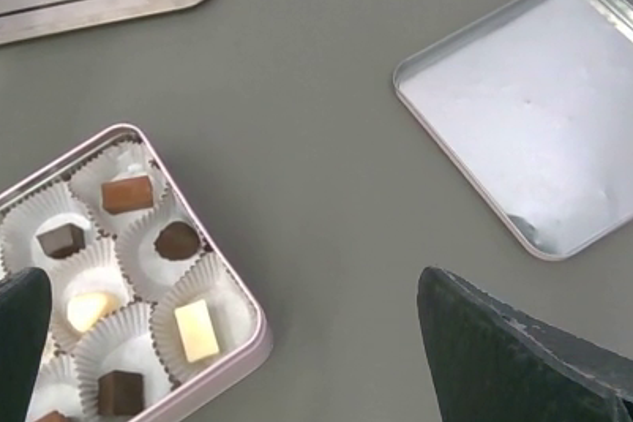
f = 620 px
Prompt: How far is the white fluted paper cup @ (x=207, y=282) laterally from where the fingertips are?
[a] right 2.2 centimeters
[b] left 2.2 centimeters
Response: [b] left 2.2 centimeters

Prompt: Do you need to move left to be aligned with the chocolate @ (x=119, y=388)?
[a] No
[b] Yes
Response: [b] Yes

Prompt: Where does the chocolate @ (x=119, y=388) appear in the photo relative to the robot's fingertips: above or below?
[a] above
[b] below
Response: [b] below

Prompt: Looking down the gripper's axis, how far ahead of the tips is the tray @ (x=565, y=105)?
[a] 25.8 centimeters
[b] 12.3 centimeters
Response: [a] 25.8 centimeters

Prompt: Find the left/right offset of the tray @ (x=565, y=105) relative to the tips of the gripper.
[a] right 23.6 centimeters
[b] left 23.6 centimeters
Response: [a] right 23.6 centimeters

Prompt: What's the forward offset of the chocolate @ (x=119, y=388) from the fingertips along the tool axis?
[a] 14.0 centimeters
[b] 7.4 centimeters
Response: [b] 7.4 centimeters

